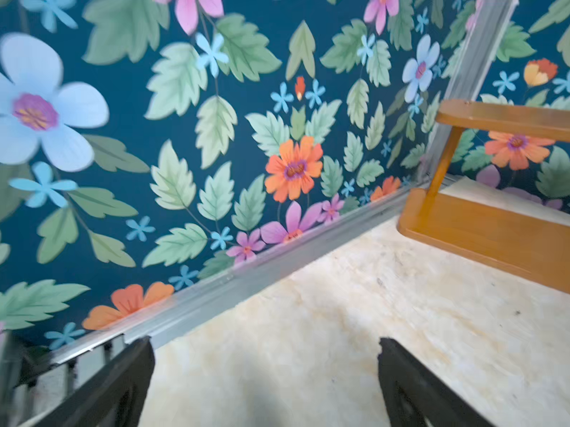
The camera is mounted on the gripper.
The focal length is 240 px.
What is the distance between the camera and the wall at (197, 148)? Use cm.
Depth: 24.0cm.

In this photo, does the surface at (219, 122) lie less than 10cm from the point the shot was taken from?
nope

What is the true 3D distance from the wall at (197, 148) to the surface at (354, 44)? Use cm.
roughly 23.6cm

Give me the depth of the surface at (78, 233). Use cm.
About 20.6cm.

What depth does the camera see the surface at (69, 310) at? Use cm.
Around 22.9cm.

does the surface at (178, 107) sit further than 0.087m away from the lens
yep

